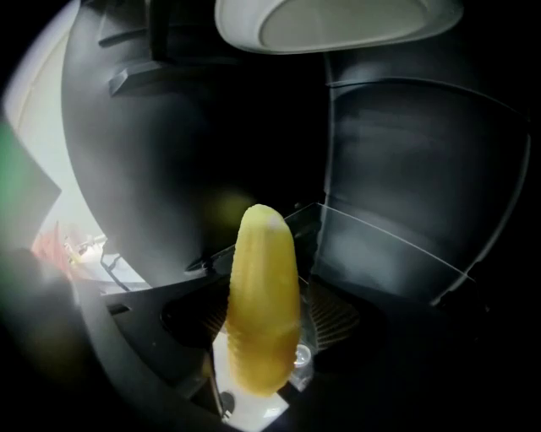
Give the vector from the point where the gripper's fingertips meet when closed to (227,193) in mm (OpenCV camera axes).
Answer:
(-40, -75, 29)

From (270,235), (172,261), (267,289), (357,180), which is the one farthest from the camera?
(357,180)

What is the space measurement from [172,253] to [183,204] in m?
0.061

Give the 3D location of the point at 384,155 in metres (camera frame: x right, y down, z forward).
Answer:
(0.156, -0.080, 0.132)

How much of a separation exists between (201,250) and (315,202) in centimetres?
20.1

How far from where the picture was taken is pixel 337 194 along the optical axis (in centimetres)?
21.0

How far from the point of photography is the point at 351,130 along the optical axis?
15.2 cm

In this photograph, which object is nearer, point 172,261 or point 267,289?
point 267,289

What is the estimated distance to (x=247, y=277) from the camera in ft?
0.266

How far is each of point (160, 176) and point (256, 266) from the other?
112 mm

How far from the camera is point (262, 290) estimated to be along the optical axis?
7.5cm

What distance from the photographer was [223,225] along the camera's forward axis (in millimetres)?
147

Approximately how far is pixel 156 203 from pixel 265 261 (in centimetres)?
11.2

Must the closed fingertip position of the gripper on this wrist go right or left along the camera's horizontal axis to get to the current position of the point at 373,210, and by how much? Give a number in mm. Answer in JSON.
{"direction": "right", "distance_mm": 169}

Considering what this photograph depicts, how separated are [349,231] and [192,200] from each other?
0.250 meters

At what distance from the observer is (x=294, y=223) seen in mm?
218

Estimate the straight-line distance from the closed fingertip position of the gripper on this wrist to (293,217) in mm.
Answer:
124

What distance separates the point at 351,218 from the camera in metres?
0.204

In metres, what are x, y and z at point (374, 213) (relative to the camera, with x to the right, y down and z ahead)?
(0.164, 0.000, 0.172)

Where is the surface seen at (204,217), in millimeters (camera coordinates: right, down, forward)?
(-72, 4, 129)

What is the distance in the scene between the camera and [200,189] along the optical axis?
0.383ft

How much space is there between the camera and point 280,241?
0.096 metres

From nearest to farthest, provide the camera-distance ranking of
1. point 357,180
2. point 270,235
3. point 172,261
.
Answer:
1. point 270,235
2. point 172,261
3. point 357,180

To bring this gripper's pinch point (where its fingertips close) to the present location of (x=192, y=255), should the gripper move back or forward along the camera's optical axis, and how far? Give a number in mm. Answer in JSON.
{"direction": "forward", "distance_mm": 33}

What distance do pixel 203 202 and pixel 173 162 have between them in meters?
0.049

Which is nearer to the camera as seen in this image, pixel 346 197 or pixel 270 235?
pixel 270 235

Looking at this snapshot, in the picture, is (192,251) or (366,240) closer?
(192,251)
